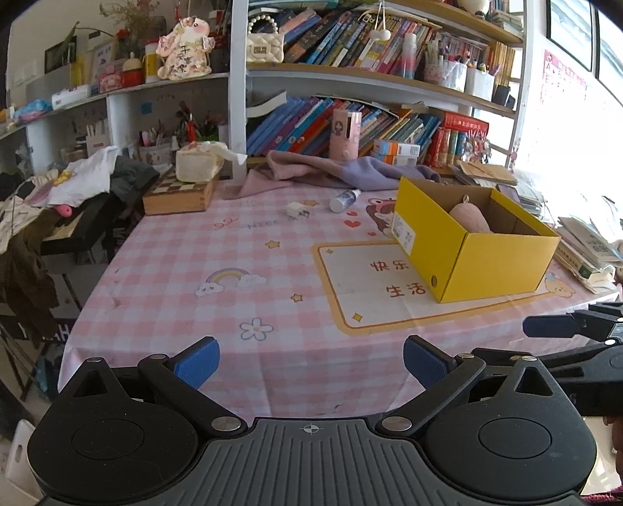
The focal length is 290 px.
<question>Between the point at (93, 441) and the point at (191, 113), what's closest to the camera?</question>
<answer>The point at (93, 441).</answer>
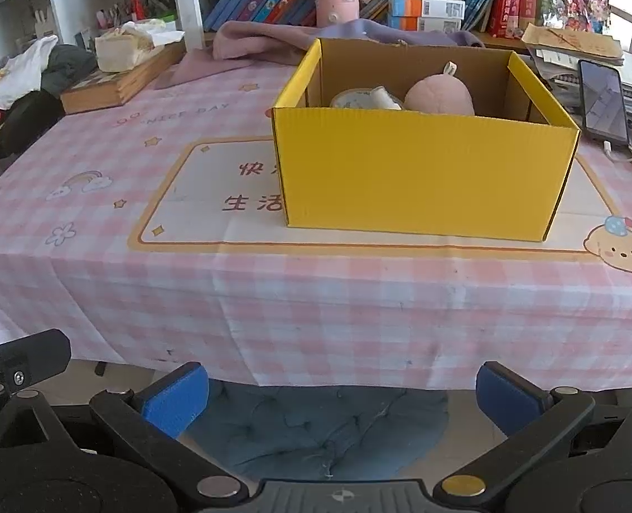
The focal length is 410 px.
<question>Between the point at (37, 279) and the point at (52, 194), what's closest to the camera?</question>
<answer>The point at (37, 279).</answer>
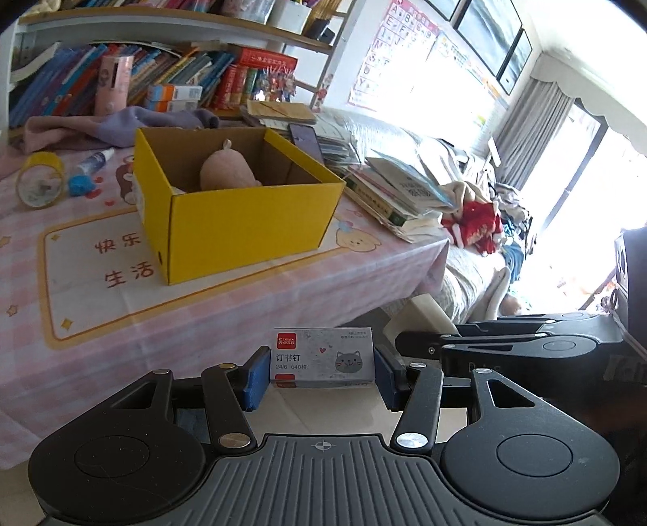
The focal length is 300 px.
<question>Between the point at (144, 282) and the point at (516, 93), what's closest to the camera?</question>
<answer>The point at (144, 282).</answer>
